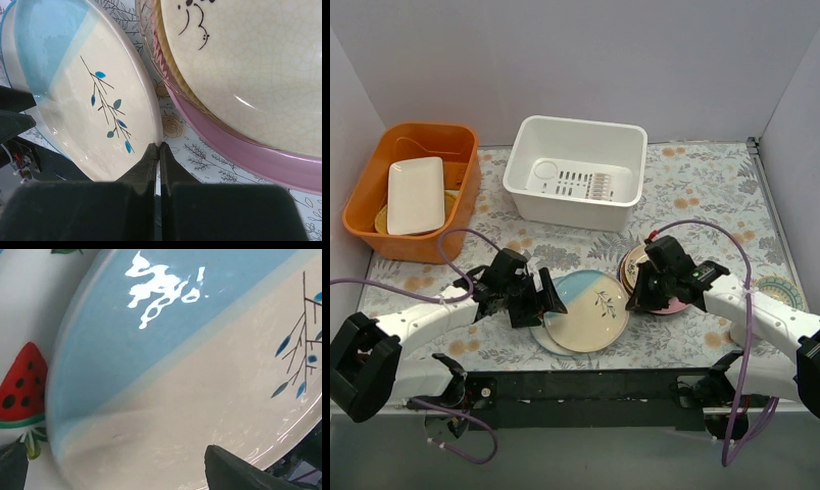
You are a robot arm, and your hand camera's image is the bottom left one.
**Looking down the gripper's axis, how far ahead of the tips is the cream-and-blue plate at x=213, y=373? Tell me briefly.**
1.8 inches in the pointing direction.

**What side-to-side motion aligns the claw with the cream-and-blue plate at x=213, y=373? Tell me briefly.**
Should be 2.0 inches right.

**By how much should the gripper move forward to bring its tips level with the watermelon plate at x=2, y=346? Tell me briefly.**
0.5 inches or so.

